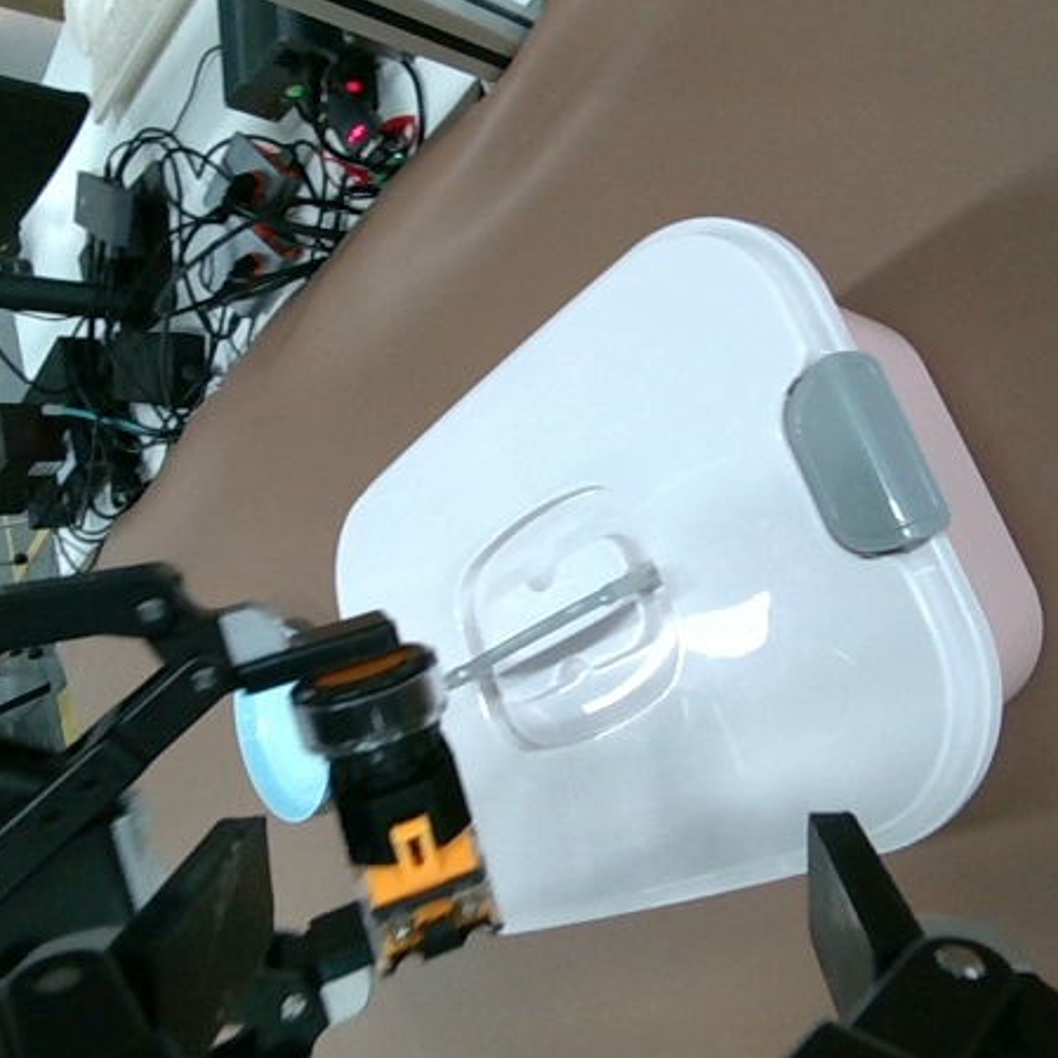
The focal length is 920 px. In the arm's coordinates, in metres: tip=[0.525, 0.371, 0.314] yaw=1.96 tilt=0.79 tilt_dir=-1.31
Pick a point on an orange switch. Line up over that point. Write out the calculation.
Orange switch: pixel (406, 818)
Where the gripper would land: (927, 682)
Gap right in the picture ≈ -0.065 m
Gap up in the picture ≈ -0.019 m
Picture right, in the arm's axes = (cos(yaw), sin(yaw)) = (cos(1.96), sin(1.96)) = (-0.379, 0.925)
Picture up, in the arm's axes = (-sin(yaw), cos(yaw)) = (-0.925, -0.379)
Move = gap right * picture right + gap up * picture up = -0.065 * (-0.379, 0.925) + (-0.019) * (-0.925, -0.379) = (0.042, -0.053) m
New position = tip + move = (0.525, 0.371) + (0.042, -0.053) = (0.567, 0.318) m
Length of the move = sqrt(0.042^2 + (-0.053)^2) = 0.068 m
Already lined up (within 0.02 m)? 0.068 >= 0.02, so no
